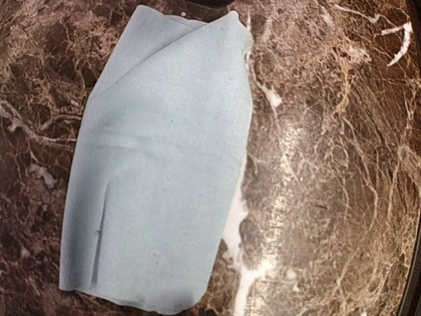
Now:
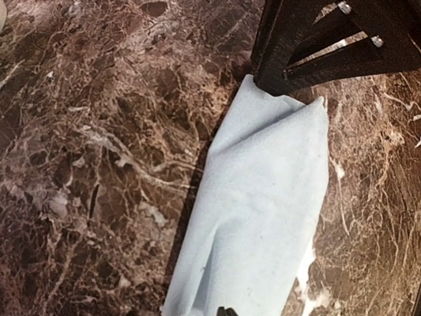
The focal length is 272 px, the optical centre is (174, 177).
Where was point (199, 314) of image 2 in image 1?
[102, 286]
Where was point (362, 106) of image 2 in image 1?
[302, 20]
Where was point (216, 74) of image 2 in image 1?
[107, 15]
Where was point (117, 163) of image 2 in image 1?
[9, 128]
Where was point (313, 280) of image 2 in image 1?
[248, 243]
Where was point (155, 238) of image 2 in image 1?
[46, 201]
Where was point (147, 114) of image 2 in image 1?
[35, 73]
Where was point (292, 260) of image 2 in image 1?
[213, 217]
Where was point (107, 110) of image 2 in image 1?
[1, 79]
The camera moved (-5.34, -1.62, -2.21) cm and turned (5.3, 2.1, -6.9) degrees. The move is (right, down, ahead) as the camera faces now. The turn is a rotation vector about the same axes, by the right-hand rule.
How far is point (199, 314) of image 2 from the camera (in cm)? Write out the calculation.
Match in image 1: (102, 286)
Lens distortion: too large to triangulate
Depth ~ 12.4 cm
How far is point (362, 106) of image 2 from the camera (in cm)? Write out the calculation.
Match in image 1: (302, 20)
Lens distortion: too large to triangulate
Depth ~ 14.8 cm
